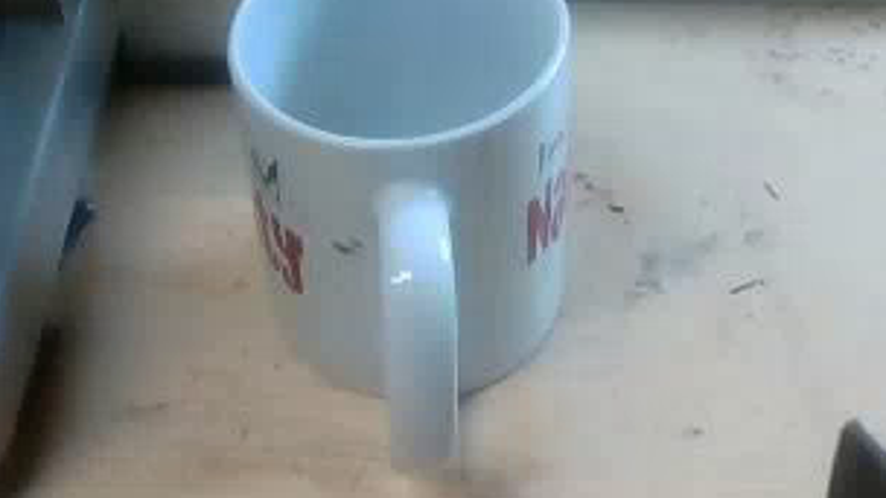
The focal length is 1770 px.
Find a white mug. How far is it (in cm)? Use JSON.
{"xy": [397, 53], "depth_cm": 47.0}
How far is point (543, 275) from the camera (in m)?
0.453
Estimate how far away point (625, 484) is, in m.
0.440
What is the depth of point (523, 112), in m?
0.401
